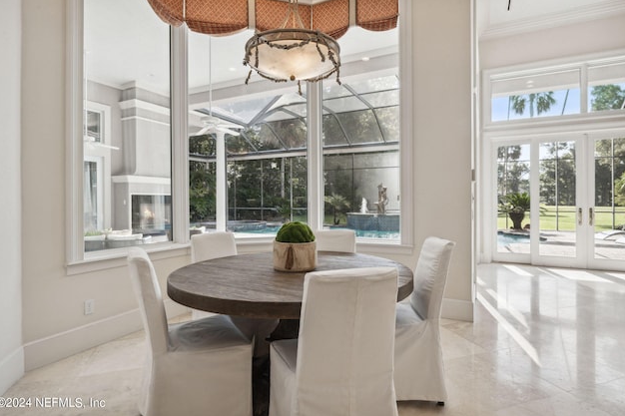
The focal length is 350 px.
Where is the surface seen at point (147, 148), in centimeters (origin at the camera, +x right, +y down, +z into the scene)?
(-160, -58, 341)

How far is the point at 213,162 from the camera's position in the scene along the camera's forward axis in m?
4.08

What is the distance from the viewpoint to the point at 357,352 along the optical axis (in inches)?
54.3

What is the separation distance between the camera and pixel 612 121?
5.27 metres

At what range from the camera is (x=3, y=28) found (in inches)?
84.1

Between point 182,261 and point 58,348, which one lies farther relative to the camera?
point 182,261

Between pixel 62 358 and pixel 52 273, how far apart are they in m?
0.62

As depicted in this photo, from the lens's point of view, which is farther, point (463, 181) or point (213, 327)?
point (463, 181)

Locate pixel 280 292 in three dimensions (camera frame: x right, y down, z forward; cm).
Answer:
(-15, 38, 159)

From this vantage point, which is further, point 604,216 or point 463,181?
point 604,216

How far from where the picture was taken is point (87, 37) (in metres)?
2.84

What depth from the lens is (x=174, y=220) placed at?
360 centimetres

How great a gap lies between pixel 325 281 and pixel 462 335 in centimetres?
223

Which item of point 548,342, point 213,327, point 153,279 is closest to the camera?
point 153,279

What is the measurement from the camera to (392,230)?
3908 mm

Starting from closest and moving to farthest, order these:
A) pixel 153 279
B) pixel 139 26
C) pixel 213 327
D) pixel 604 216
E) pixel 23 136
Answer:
pixel 153 279
pixel 213 327
pixel 23 136
pixel 139 26
pixel 604 216

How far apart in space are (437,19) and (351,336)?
330 centimetres

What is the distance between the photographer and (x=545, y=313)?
3488 millimetres

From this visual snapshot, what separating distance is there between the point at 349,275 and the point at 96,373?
6.81ft

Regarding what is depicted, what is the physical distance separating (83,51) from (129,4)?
0.79m

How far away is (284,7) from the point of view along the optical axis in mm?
3965

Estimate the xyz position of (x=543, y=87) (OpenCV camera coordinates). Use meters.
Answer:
(3.78, -1.97, 5.73)

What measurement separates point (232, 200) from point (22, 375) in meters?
2.46
